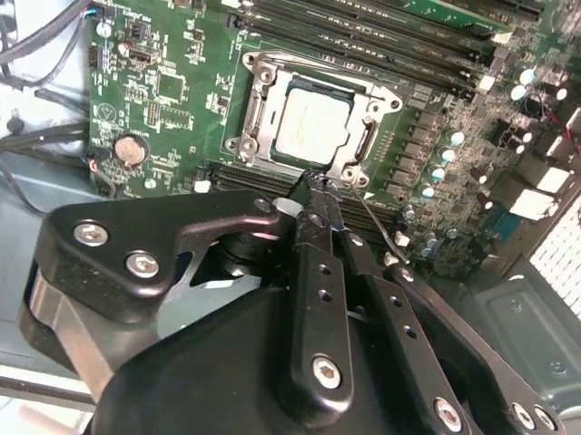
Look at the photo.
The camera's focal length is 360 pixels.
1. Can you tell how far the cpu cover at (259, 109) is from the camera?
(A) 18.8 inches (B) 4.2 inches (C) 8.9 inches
(C)
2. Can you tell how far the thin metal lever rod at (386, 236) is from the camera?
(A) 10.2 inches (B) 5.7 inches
(A)
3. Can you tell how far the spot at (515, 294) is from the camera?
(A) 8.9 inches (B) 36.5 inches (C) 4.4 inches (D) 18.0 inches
(A)
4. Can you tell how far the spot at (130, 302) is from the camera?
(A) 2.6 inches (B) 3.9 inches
(A)
